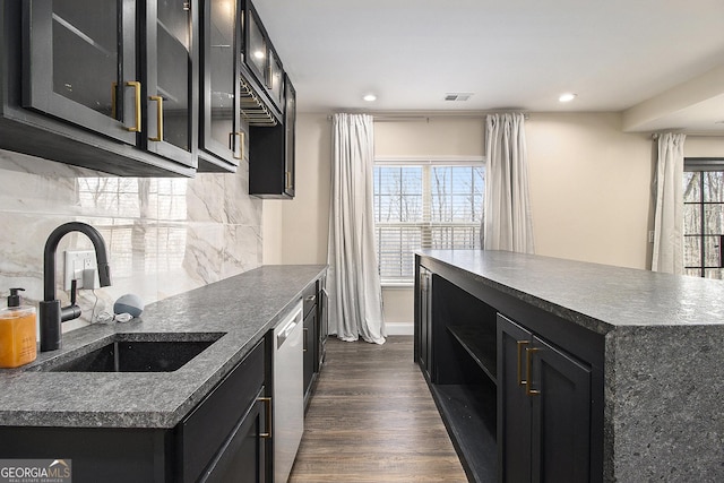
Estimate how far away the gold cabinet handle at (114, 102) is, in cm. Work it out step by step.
Opposite edges: (114, 82), (113, 118)
Real span: about 8.6 cm
Span in pixels = sqrt((114 - 113)^2 + (118 - 82)^2) = 36 px
Focal length: about 410 px
Depth = focal length * real span / span in pixels = 410 * 8.6 / 36 = 97.9 cm
